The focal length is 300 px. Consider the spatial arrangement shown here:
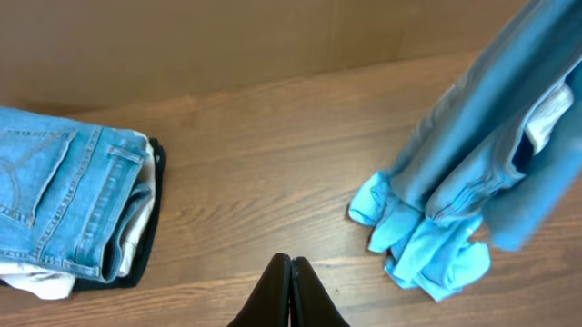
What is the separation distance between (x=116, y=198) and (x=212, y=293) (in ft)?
0.67

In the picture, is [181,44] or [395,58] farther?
[395,58]

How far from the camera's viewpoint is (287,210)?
0.51 meters

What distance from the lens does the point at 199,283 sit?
0.47 metres

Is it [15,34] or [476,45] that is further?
[476,45]

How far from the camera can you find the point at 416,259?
431 millimetres

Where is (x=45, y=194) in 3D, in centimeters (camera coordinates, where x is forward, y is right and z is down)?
(39.9, -33.6, 4.2)

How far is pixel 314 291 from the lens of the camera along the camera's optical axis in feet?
0.22

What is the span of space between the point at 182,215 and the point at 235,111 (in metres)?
0.23

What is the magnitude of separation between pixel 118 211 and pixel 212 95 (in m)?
0.31

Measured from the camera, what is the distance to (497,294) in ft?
1.44

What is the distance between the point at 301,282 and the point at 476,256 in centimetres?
45.9

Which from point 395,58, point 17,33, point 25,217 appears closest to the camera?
point 25,217

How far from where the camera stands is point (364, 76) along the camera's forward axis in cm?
61.9

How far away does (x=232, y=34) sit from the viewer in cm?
49.6

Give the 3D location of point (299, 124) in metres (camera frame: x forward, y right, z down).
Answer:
(0.579, 0.015, -0.077)

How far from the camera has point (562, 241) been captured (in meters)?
0.47
